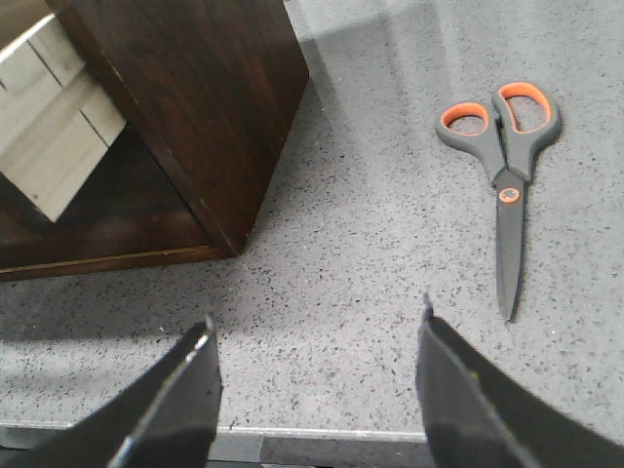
how much do we shift the wrist sideways to center the fingers on the scissors seen at (502,166) -> 11.7 centimetres to the right
Looking at this photo, what's the depth of the scissors seen at (502,166)? -> 29.6 centimetres
